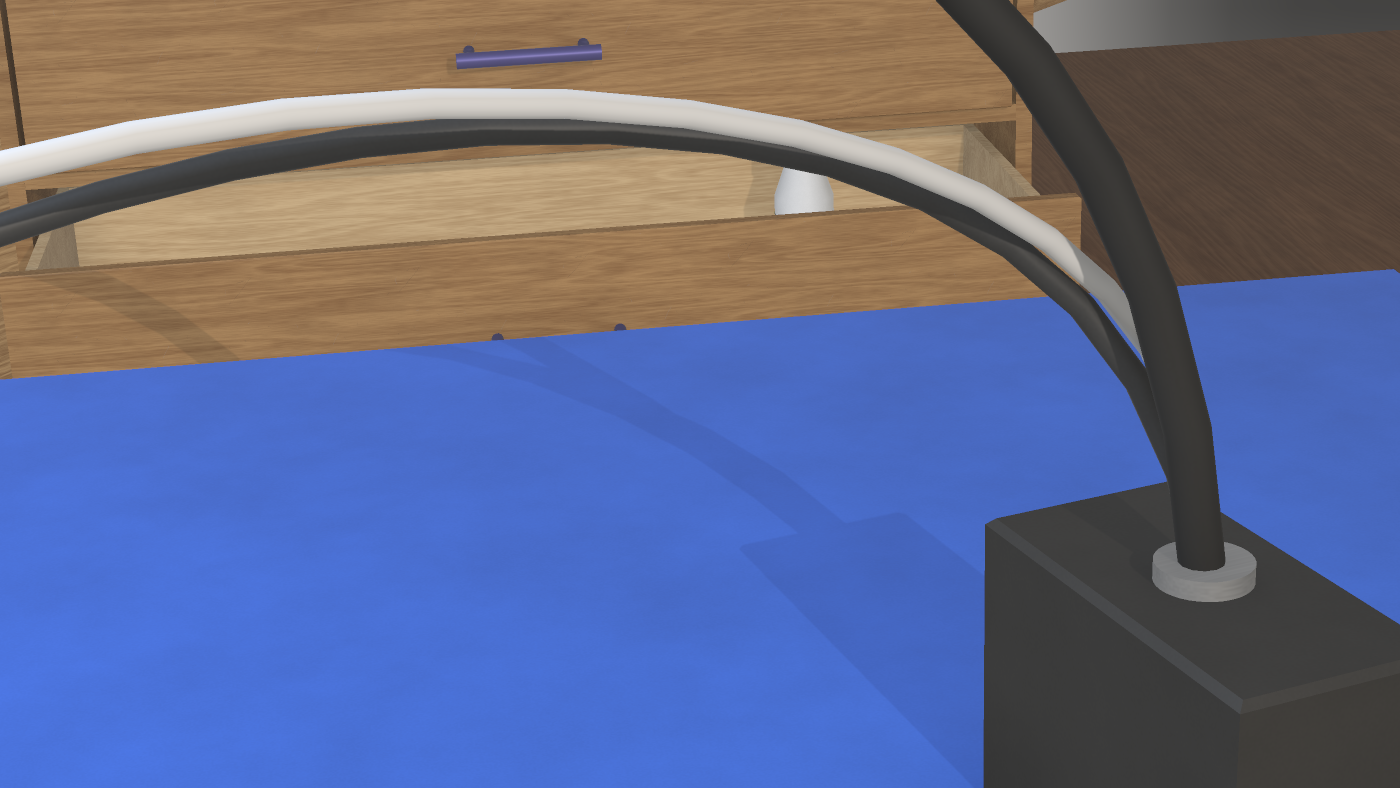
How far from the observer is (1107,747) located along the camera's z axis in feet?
1.88

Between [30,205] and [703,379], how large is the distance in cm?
46.9

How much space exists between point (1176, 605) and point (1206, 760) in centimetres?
4.2

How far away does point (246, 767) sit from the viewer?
26.28 inches

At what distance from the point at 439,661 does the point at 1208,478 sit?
26.3 centimetres

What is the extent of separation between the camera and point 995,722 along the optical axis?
2.049 feet

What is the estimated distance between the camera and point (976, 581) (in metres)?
0.76

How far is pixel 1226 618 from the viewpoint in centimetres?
55.3

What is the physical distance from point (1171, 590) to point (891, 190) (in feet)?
0.38

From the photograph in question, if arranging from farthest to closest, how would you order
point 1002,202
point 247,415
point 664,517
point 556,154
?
point 556,154 → point 247,415 → point 664,517 → point 1002,202

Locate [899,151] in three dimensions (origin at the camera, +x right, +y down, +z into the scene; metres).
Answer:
(0.042, -0.051, 0.512)

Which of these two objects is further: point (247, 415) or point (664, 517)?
point (247, 415)

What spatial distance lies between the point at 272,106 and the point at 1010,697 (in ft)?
0.90

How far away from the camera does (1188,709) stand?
0.54 meters

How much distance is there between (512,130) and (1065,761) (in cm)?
21.0

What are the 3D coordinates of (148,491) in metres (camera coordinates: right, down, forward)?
(-0.193, 0.034, 0.851)

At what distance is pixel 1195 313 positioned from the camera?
985 millimetres

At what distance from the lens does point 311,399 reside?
930 mm

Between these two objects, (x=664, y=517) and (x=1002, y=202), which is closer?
(x=1002, y=202)

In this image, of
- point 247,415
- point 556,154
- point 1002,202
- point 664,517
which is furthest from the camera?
point 556,154

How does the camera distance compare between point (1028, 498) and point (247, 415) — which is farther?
point (247, 415)

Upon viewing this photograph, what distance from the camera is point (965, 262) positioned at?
5.334ft

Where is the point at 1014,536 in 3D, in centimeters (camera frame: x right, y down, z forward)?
(7.8, 3.5, 60.0)
